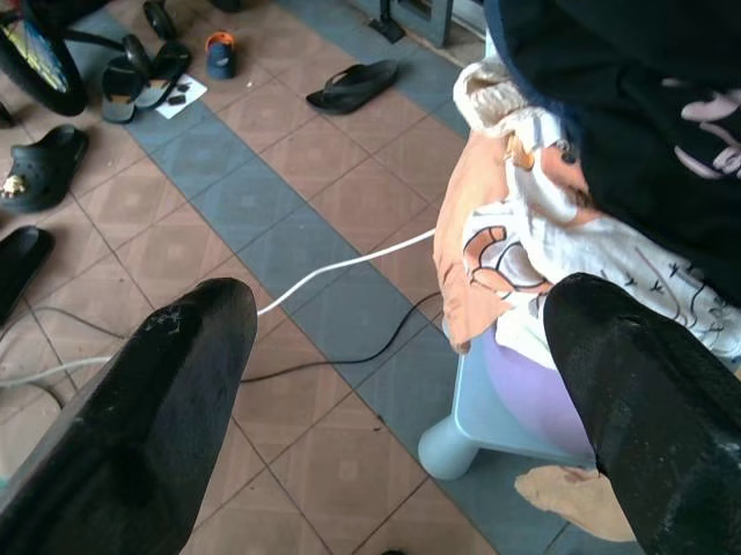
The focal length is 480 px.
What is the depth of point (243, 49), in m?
1.259
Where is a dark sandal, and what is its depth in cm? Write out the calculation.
Pixel: (356, 86)
Edges: (318, 110), (392, 61)
Span in the image = √((392 − 318)² + (110 − 61)²) = 89 px
Physical span ≈ 22.4 cm
Distance from the camera = focal length × physical span / span in the image = 480 × 22.4 / 89 = 120.8 cm
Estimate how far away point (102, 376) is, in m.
0.063
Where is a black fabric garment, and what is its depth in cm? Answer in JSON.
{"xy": [644, 74], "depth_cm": 20.4}
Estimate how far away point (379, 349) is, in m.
0.904
